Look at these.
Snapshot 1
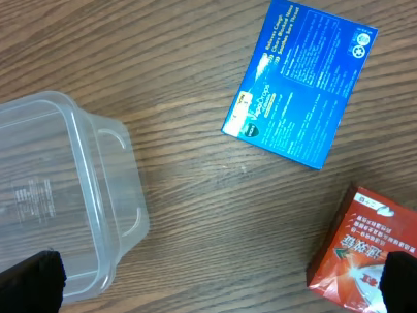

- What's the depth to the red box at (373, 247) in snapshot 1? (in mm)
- 241 mm
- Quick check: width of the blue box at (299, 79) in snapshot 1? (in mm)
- 78 mm
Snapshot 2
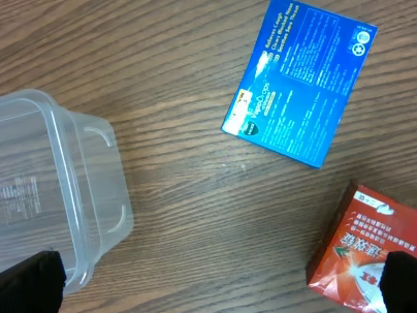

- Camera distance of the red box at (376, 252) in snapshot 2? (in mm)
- 241 mm
